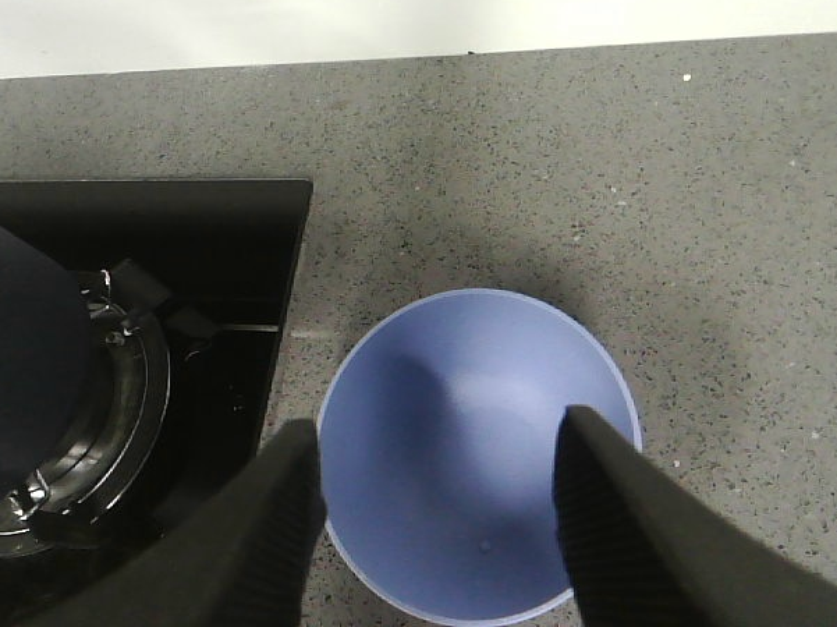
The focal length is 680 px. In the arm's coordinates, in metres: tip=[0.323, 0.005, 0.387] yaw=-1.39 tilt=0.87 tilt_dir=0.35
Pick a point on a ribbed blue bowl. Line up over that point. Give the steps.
Ribbed blue bowl: at (481, 453)
Where the gripper would land: (542, 571)
Error right in the picture ≈ -0.029 m
Error up in the picture ≈ 0.062 m
Picture right, in the arm's axes = (cos(yaw), sin(yaw)) = (cos(-1.39), sin(-1.39)) = (0.180, -0.984)
Picture up, in the arm's axes = (-sin(yaw), cos(yaw)) = (0.984, 0.180)
Move = error right × picture right + error up × picture up = -0.029 × (0.180, -0.984) + 0.062 × (0.984, 0.180) = (0.056, 0.040) m
Goal = tip + move = (0.323, 0.005) + (0.056, 0.040) = (0.379, 0.045) m
Distance to move = √(0.056² + 0.040²) = 0.069 m
Lined up to begin with (within 0.02 m)? 0.069 ≥ 0.02, so no
